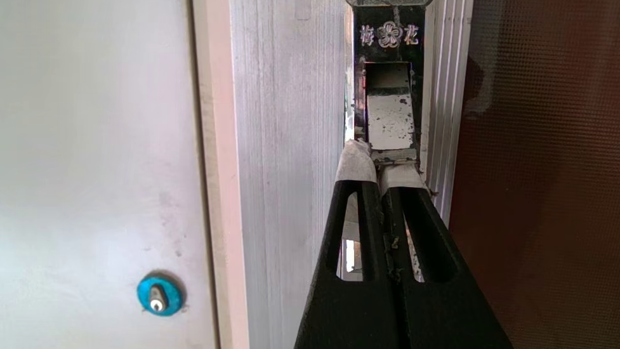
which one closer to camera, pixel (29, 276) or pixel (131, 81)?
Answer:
Pixel (131, 81)
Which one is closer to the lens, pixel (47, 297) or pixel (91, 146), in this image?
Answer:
Pixel (91, 146)
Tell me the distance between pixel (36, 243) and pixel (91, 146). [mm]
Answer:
125 millimeters
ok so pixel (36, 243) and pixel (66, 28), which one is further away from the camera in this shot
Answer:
Pixel (36, 243)
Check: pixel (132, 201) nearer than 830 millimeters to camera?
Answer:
Yes
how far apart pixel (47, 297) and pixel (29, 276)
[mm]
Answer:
28 millimeters
